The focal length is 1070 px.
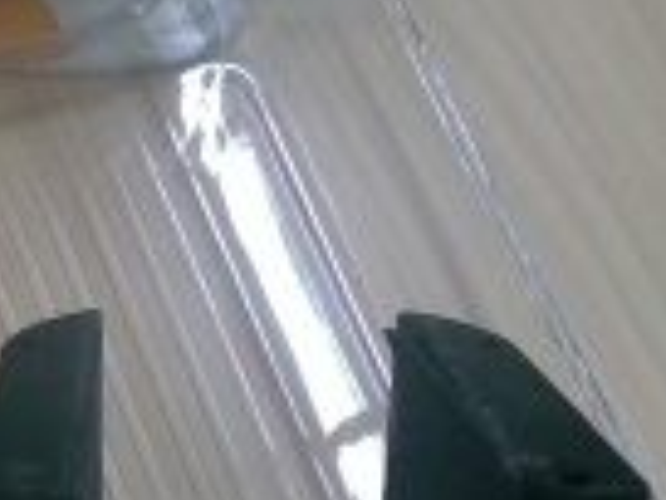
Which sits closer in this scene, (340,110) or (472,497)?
(472,497)

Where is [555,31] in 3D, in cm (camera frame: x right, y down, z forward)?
(6.7, -6.7, 35.3)

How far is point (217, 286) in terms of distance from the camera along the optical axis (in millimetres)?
287

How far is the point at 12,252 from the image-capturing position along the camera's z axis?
273 millimetres

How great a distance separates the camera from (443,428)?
0.09m

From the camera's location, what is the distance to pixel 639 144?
0.35 meters

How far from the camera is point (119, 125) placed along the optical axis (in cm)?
29.6

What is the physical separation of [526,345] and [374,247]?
0.05m

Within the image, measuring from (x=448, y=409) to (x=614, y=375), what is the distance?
23.6 cm

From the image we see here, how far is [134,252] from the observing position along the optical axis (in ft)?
0.93

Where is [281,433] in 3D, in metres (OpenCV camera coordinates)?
(-0.014, 0.048, 0.277)

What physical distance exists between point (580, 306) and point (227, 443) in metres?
0.11

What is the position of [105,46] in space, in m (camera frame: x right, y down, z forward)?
(-0.063, -0.056, 0.290)

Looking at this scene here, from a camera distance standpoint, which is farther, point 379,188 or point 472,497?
point 379,188

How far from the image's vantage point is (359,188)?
311 millimetres

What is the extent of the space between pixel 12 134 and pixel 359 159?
3.91 inches

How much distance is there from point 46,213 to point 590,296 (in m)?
0.16

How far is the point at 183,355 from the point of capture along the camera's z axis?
0.908ft

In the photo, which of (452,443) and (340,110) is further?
(340,110)

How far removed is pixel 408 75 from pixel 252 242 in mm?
75

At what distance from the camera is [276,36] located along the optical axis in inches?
12.69
